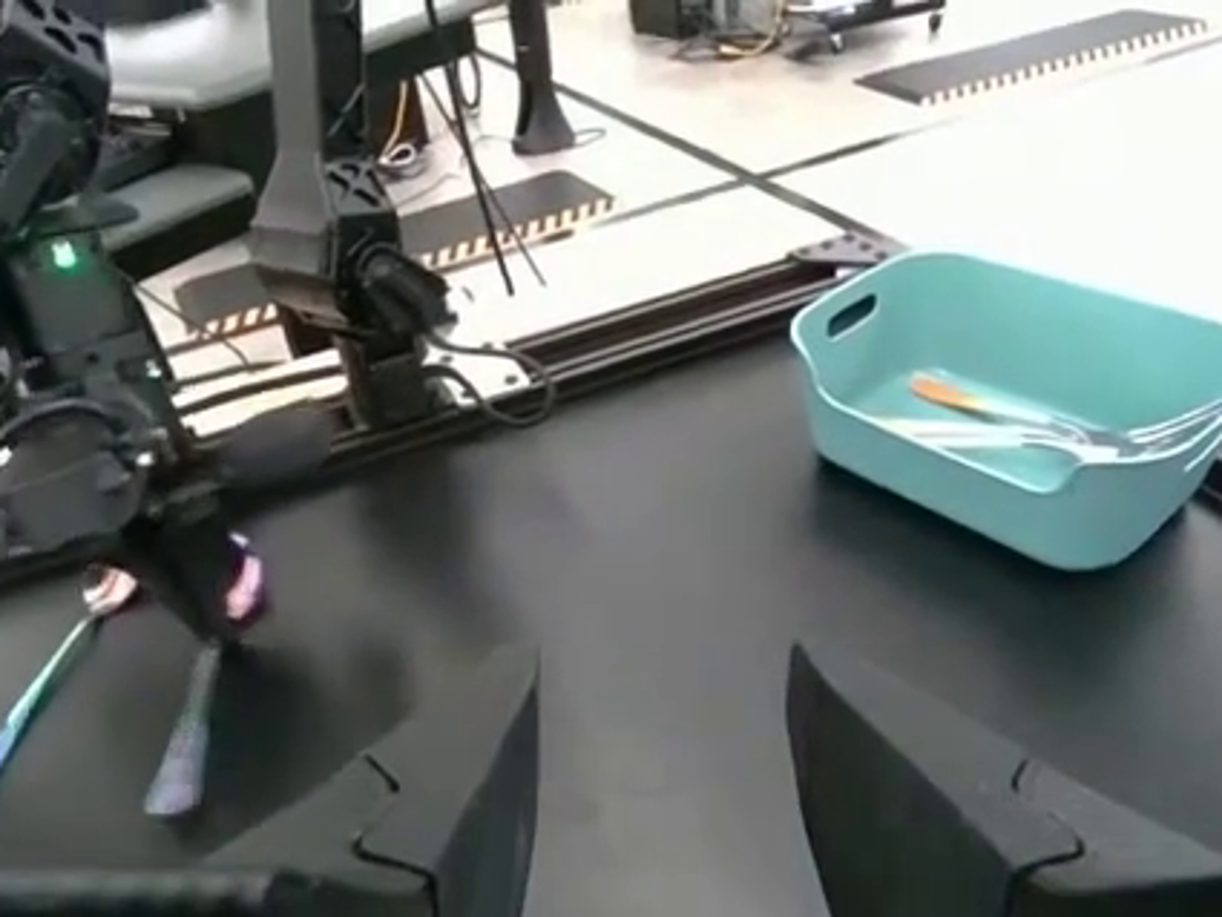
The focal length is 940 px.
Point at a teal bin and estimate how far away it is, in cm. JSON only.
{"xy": [1056, 346], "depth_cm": 52.5}
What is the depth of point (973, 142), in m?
3.26
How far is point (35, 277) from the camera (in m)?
0.39
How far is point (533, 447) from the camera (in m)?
0.59
